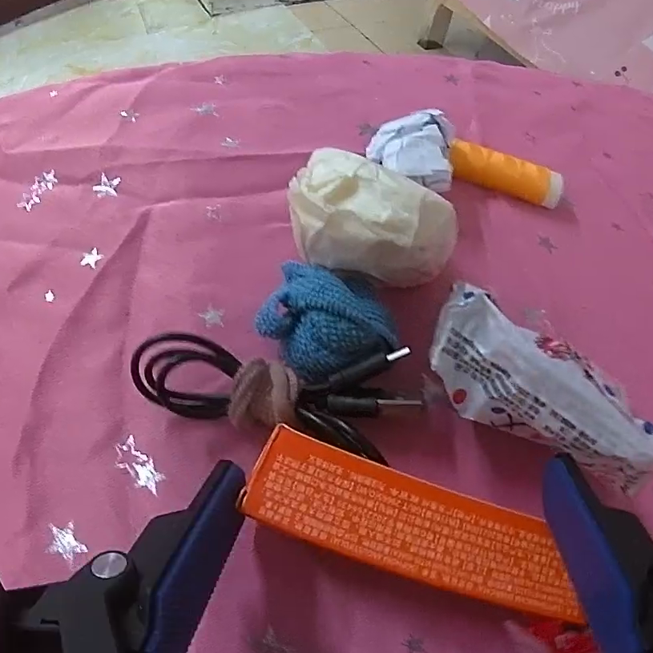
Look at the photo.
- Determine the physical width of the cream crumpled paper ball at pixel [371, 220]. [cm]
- Around 3.0 cm.
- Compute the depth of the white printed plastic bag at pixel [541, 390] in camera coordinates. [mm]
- Around 115 mm.
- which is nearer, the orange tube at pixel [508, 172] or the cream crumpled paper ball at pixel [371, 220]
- The cream crumpled paper ball.
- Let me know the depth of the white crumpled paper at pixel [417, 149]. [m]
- Around 0.170 m.
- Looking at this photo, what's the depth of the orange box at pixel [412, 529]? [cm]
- Around 11.2 cm.
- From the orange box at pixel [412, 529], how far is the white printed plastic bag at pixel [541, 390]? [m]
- Around 0.046 m.
